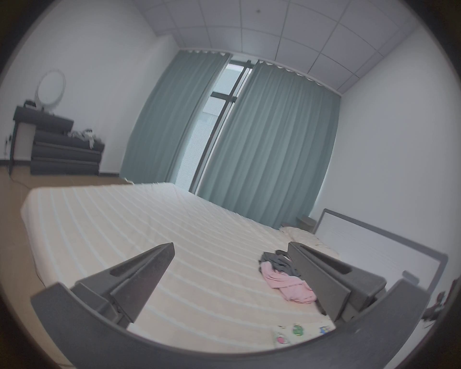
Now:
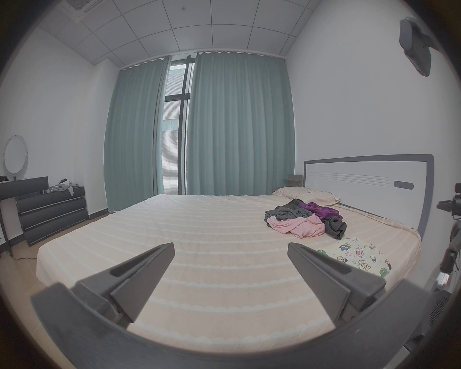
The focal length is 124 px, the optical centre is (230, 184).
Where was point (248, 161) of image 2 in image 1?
[269, 186]
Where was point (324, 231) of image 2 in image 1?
[314, 301]
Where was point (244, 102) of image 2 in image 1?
[287, 126]
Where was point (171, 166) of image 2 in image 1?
[192, 160]
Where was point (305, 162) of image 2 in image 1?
[325, 210]
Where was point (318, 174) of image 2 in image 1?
[333, 228]
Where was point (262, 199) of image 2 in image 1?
[266, 233]
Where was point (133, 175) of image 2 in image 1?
[154, 153]
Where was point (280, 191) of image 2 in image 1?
[288, 230]
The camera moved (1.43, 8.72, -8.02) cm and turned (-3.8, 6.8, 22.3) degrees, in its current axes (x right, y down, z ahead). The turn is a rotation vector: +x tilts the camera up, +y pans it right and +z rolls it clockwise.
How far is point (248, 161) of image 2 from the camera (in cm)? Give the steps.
In image 1: (269, 186)
Lens distortion: small
Without the rotation = (269, 186) rotated by (3.8, -6.8, -22.3) degrees = (250, 166)
Disparity in y = 166 - 161 = 5 px, too small to triangulate
Estimated depth ≈ 180.5 cm
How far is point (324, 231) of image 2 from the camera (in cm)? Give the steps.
In image 1: (314, 301)
Lens distortion: too large to triangulate
Estimated depth ≈ 54.1 cm
